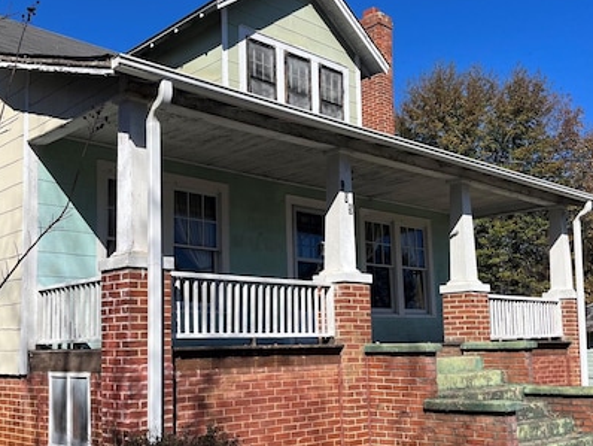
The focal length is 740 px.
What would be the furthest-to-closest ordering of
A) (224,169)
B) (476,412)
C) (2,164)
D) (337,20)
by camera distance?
1. (337,20)
2. (224,169)
3. (2,164)
4. (476,412)

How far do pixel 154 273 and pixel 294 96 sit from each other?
6.53 meters

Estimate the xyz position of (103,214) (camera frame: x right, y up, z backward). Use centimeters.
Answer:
(-236, 11, -891)

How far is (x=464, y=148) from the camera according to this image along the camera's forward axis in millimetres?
31019

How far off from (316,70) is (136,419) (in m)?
8.10

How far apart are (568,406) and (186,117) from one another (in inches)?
213

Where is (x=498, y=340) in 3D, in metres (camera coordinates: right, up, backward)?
(3.01, -1.76, -11.12)

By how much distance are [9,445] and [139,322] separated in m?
2.94

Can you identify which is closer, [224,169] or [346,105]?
[224,169]

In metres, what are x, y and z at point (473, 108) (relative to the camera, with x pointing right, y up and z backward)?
(7.34, 4.76, -31.53)

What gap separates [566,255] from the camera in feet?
42.4

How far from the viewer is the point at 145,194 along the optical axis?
689 centimetres

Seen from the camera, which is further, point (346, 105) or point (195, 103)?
point (346, 105)

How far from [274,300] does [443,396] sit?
212 centimetres

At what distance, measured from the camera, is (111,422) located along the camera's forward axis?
6.42m

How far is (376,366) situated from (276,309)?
1.35m

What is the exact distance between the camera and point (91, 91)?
7.46m

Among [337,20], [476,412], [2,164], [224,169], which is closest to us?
[476,412]

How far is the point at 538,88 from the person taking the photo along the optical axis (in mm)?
31895

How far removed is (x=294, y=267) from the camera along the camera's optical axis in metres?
11.3

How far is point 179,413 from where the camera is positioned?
6.75 m

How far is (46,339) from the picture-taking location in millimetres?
7907

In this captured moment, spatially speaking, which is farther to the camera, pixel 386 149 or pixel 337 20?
pixel 337 20
